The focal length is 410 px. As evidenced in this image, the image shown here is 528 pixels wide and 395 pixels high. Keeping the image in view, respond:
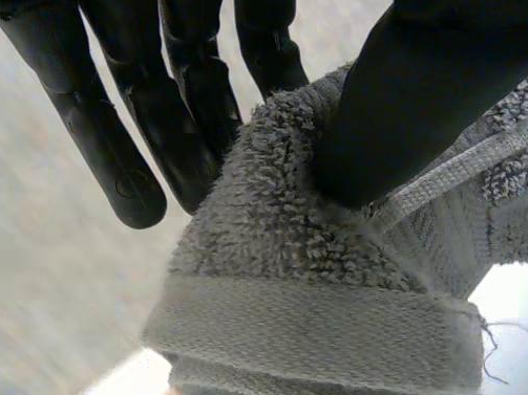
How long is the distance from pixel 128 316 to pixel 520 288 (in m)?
0.591

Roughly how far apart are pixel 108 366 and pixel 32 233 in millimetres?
269

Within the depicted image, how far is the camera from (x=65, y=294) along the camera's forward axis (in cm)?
66.5

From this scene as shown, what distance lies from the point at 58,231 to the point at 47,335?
0.179m

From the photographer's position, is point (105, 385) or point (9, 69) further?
point (105, 385)

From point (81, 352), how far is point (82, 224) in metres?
0.224

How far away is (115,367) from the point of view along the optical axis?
709 millimetres

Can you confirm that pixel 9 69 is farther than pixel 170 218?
No

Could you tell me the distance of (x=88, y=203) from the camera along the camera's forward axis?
2.187 ft

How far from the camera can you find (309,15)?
2.604 ft

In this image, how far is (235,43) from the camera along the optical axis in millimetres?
743

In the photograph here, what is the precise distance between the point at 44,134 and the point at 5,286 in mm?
249

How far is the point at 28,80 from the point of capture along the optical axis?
2.023 feet

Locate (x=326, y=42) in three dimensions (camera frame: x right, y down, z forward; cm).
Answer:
(12.0, -29.8, 81.2)

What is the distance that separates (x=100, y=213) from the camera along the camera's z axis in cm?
67.5

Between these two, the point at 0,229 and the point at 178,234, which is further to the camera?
the point at 178,234

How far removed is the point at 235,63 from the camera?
0.746m

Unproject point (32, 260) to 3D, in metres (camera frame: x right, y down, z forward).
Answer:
(-0.372, 0.101, 0.641)

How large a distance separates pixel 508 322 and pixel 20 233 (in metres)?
0.671

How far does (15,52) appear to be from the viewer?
0.607 metres

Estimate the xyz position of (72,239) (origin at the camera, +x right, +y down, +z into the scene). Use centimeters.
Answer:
(-31.5, 6.9, 66.1)
